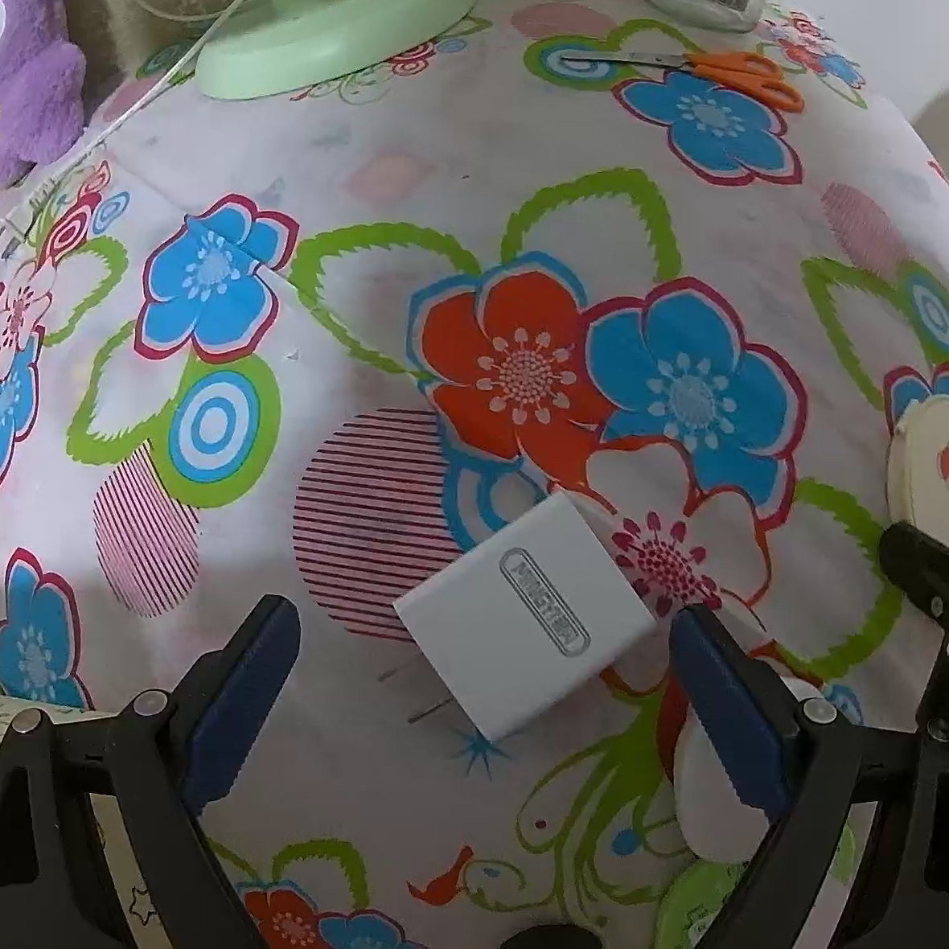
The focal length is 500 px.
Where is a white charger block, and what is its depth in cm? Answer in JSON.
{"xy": [527, 614], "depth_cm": 10.1}
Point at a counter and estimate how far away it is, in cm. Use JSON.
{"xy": [347, 170], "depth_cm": 16.3}
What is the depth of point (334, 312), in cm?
14.8
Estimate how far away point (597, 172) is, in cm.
15.5
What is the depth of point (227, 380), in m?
0.145
